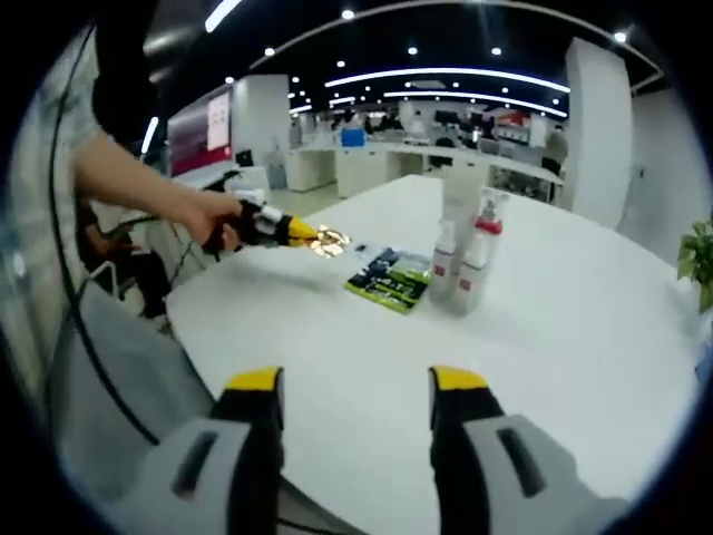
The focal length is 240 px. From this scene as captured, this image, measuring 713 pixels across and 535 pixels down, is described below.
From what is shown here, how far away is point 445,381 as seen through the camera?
0.290 feet

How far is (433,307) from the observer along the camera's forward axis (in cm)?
31.9

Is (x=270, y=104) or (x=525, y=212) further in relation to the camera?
(x=270, y=104)

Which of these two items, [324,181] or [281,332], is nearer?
[281,332]

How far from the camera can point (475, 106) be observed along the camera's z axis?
4057mm

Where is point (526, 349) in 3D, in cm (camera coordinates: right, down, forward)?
(22.1, 10.9, 23.2)

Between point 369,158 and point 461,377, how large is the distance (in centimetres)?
279.0

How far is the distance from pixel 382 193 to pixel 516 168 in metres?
1.869

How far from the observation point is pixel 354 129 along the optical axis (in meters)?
2.701

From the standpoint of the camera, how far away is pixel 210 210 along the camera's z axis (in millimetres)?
295

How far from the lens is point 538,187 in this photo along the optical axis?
2111 mm

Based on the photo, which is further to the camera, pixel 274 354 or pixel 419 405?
pixel 274 354

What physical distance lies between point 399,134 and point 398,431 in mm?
4697

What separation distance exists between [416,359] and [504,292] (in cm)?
20.2

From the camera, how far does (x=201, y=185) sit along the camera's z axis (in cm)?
40.9

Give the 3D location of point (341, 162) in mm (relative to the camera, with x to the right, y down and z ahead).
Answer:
(-199, -1331, 2788)

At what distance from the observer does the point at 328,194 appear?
131.00 inches

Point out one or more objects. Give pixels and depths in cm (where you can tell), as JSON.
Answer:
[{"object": "white table", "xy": [579, 334]}, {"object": "potted plant", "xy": [696, 251]}, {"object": "green-and-black packet", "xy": [390, 278], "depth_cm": 37.6}, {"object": "red cap", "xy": [488, 227], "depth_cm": 25.1}]
